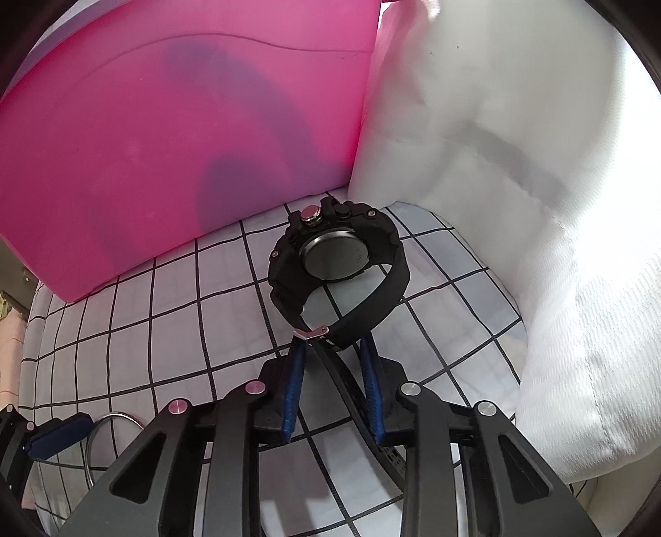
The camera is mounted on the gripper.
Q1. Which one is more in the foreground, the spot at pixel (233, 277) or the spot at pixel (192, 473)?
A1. spot at pixel (192, 473)

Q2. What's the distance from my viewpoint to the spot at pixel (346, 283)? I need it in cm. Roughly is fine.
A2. 19

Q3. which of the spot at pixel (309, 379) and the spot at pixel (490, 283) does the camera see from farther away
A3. spot at pixel (490, 283)

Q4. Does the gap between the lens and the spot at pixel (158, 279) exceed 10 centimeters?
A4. yes

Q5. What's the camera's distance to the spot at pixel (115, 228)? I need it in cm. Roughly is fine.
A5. 17

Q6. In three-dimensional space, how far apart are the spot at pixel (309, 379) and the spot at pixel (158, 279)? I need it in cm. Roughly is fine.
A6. 17

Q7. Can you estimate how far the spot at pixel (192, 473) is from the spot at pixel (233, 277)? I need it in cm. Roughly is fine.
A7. 17

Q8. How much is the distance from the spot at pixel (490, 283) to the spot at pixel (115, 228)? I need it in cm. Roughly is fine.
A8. 35

